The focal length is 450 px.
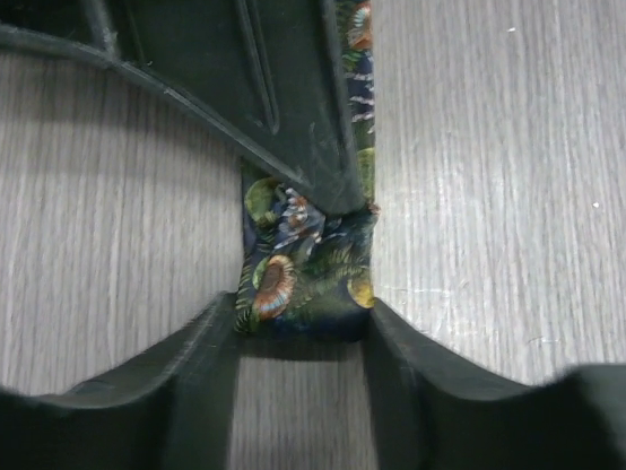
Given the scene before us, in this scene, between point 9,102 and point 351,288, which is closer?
point 351,288

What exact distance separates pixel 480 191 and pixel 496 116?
3.0 cm

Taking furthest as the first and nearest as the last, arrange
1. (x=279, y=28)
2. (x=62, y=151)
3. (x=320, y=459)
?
(x=62, y=151) → (x=320, y=459) → (x=279, y=28)

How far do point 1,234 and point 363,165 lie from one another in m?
0.13

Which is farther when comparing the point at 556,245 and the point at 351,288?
the point at 556,245

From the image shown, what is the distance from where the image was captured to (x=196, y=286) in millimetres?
154

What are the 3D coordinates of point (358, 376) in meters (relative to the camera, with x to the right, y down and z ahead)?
(0.015, 0.048, 0.148)

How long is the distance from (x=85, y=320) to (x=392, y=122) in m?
0.13

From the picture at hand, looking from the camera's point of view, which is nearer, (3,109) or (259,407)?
(259,407)

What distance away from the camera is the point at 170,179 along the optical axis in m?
0.16

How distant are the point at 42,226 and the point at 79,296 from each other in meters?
0.03

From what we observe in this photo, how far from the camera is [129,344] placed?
0.490ft

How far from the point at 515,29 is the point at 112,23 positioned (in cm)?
14.8

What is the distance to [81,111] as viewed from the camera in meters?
0.17

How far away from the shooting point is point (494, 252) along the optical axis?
158 millimetres

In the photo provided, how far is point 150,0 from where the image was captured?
11.7 centimetres

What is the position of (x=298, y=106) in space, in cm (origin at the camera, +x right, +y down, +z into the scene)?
(-0.4, -3.6, 12.8)

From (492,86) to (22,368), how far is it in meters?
0.20

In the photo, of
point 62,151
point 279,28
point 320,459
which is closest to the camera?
point 279,28

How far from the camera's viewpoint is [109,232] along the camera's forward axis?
6.20 inches

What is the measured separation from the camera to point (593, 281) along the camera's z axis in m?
0.16

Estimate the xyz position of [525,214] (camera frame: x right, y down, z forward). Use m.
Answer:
(0.077, -0.008, 0.161)

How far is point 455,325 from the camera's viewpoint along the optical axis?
0.15 m
